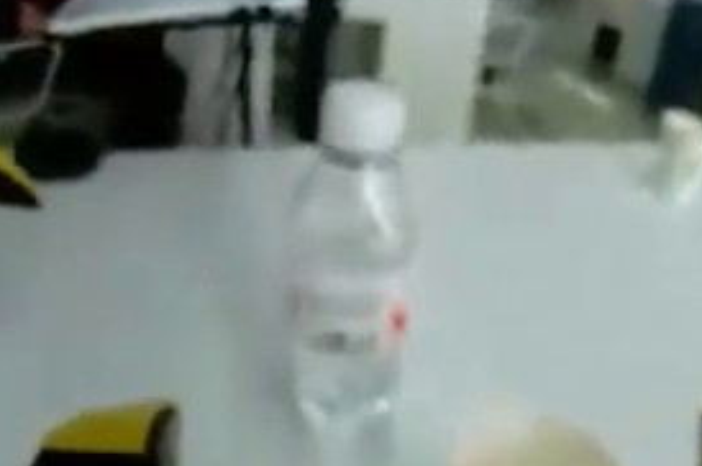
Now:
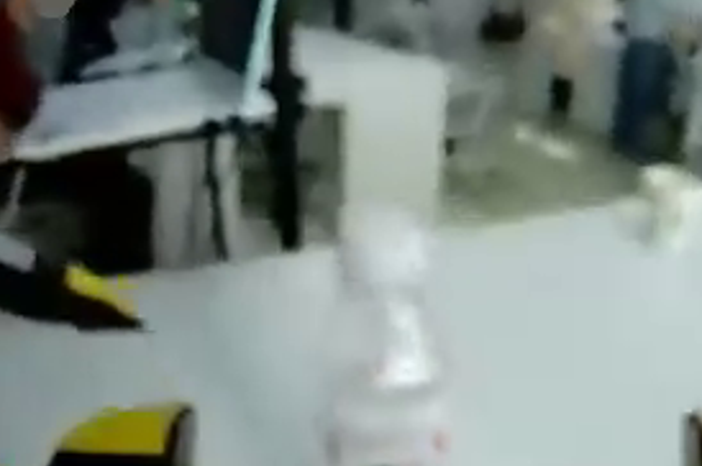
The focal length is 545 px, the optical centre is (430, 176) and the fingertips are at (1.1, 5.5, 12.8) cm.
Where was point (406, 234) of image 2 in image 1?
[384, 103]
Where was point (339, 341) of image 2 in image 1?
[308, 205]
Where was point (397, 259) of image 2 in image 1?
[370, 125]
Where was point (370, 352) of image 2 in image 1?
[335, 216]
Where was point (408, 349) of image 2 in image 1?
[373, 217]
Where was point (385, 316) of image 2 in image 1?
[354, 183]
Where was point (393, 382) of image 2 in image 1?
[354, 249]
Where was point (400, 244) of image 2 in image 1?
[375, 110]
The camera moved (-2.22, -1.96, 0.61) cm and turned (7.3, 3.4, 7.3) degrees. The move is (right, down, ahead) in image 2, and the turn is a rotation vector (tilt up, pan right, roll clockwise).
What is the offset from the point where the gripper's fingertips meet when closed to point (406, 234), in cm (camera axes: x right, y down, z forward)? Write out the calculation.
In image 1: (384, 103)
Lens distortion: small
Without the rotation = (384, 103) rotated by (-7.3, -3.4, -7.3) degrees = (347, 181)
Shift in x = 347 - 406 = -59 px
Pixels from centre = 347 - 430 = -83 px
Depth = (focal length * move right - pixels from centre * move ahead) / shift = (545 * (-2.22) - (-83) * 0.61) / (-59) = (-1209.9 - (-50.63)) / (-59) = -1159.27 / (-59) = 19.6 cm
Right of the camera = (x - centre x) * depth / focal length = (406 - 430) * 19.6 / 545 = -0.9 cm
Down from the camera = (y - centre y) * depth / focal length = (234 - 176) * 19.6 / 545 = 2.1 cm
Offset = (right, down, depth) - fingertips = (-0.9, 2.1, 19.6) - (1.1, 5.5, 12.8) = (-2.0, -3.4, 6.8) cm
Would the fingertips close on that exact spot? no
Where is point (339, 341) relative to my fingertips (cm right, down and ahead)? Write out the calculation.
In image 1: (308, 205)
Lens distortion: small
Without the rotation = (308, 205) rotated by (-7.3, -3.4, -7.3) degrees = (281, 294)
Shift in x = 281 - 339 = -58 px
Pixels from centre = 281 - 430 = -149 px
Depth = (focal length * move right - pixels from centre * move ahead) / shift = (545 * (-2.22) - (-149) * 0.61) / (-58) = (-1209.9 - (-90.89)) / (-58) = -1119.01 / (-58) = 19.3 cm
Right of the camera ~ -3.4 cm
Down from the camera ~ 6.1 cm
Offset = (right, down, depth) - fingertips = (-3.4, 6.1, 19.3) - (1.1, 5.5, 12.8) = (-4.5, 0.6, 6.5) cm
Would the fingertips close on that exact spot? no
